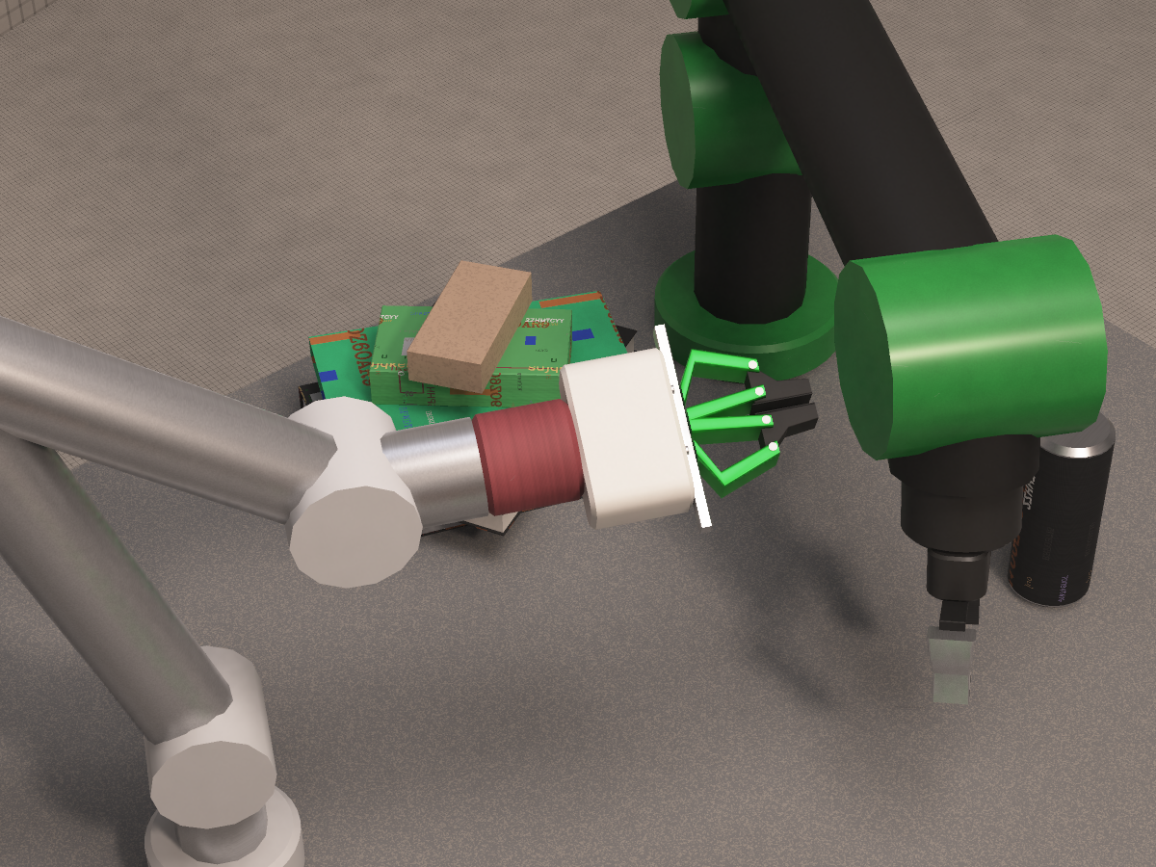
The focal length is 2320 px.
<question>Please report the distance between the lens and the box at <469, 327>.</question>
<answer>It's about 1.54 m away.</answer>
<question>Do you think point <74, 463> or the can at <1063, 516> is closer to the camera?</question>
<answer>Closer: the can at <1063, 516></answer>
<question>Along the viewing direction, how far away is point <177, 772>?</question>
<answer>It's 1.23 m away.</answer>
